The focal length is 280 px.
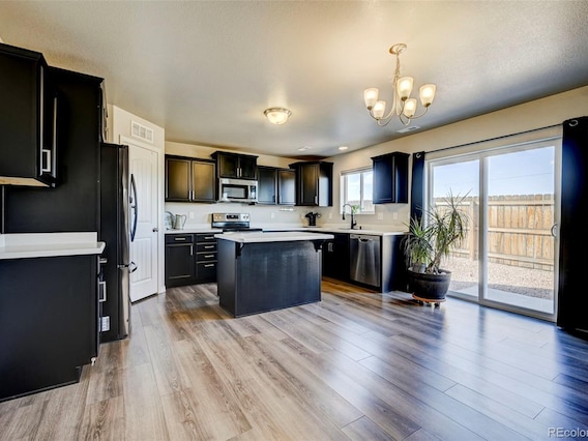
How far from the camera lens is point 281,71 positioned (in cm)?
260

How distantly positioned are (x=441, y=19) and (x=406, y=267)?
11.0 ft

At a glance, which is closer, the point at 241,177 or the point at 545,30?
the point at 545,30

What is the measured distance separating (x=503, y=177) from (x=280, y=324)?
10.8 feet

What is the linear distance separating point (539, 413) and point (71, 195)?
136 inches

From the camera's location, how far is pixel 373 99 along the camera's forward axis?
2.44 meters

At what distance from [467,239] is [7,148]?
15.6 ft

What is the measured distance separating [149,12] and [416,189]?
13.0ft

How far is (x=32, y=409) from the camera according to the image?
1598mm

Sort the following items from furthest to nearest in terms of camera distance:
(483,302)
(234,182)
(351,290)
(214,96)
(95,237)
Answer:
(234,182) → (351,290) → (483,302) → (214,96) → (95,237)

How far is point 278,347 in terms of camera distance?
245 centimetres

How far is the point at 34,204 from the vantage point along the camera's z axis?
6.61 ft

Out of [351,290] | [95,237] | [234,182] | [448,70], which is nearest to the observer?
[95,237]

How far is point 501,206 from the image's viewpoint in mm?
3633

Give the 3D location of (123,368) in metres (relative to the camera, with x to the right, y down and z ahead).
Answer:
(-1.29, 1.12, 2.07)

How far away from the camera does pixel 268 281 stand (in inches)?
132

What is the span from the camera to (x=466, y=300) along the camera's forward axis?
394 cm

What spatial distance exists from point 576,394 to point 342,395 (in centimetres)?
151

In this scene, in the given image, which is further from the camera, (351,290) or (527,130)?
(351,290)

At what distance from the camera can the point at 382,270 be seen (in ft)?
14.1

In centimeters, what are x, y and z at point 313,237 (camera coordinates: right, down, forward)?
(24, 22, 360)

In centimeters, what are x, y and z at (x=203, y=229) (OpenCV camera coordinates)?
(-168, 16, 512)

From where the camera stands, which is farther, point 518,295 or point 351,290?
point 351,290
